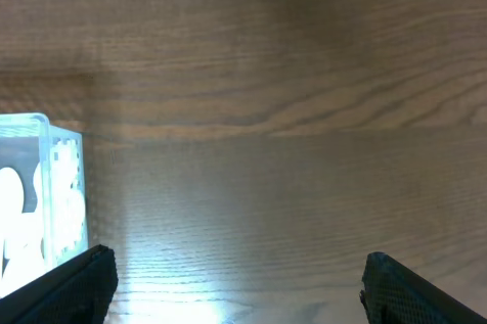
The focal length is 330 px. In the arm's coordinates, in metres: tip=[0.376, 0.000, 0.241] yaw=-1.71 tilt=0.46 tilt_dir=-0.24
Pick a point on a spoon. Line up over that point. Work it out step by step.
Spoon: at (5, 191)
Going straight down, the gripper lands at: (226, 194)
Error right in the image ≈ -0.222 m
Error up in the image ≈ 0.001 m
Image right, in the arm's axes = (cos(yaw), sin(yaw)) = (cos(-1.71), sin(-1.71)) = (-0.139, -0.990)
Image up, in the arm's axes = (-sin(yaw), cos(yaw)) = (0.990, -0.139)
Move = error right · image right + error up · image up = -0.222 · (-0.139, -0.990) + 0.001 · (0.990, -0.139) = (0.032, 0.220) m
New position = tip + move = (0.376, 0.000) + (0.032, 0.220) = (0.408, 0.220) m
Length of the move = √(0.032² + 0.220²) = 0.222 m
Lined up already (within 0.02 m)? 0.222 ≥ 0.02, so no
